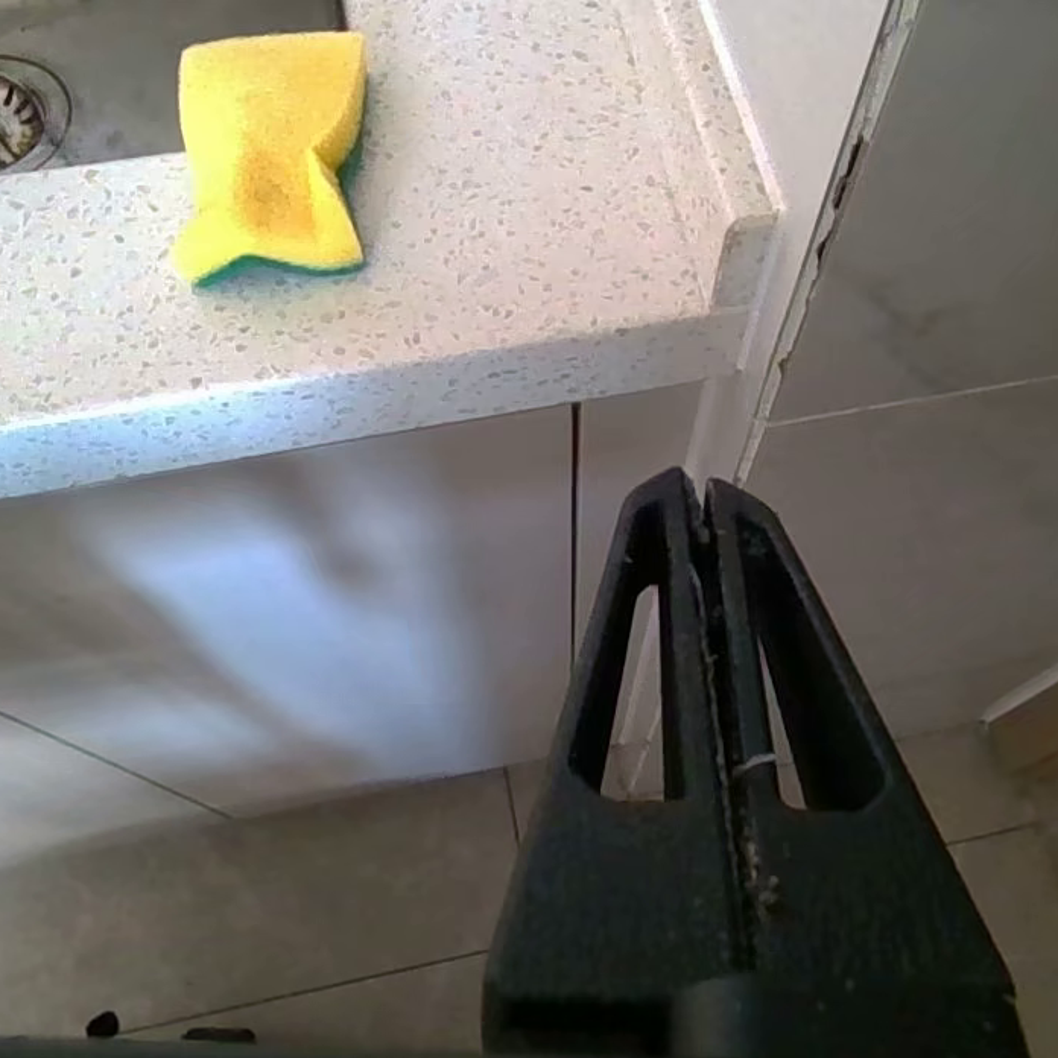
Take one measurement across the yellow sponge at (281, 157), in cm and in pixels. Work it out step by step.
Physical size ≈ 5.1 cm
Edge pixels: (187, 156), (345, 158)
Apparent size = √((345 − 187)² + (158 − 156)²) = 158 px
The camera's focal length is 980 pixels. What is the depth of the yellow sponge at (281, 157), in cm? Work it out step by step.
Depth = focal length × physical size / apparent size = 980 × 5.1 / 158 = 31.6 cm
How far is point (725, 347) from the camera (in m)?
0.339
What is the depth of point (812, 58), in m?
0.243
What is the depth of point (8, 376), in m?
0.308
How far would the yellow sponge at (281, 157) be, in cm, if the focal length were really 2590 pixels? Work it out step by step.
Depth = focal length × physical size / apparent size = 2590 × 5.1 / 158 = 83.6 cm
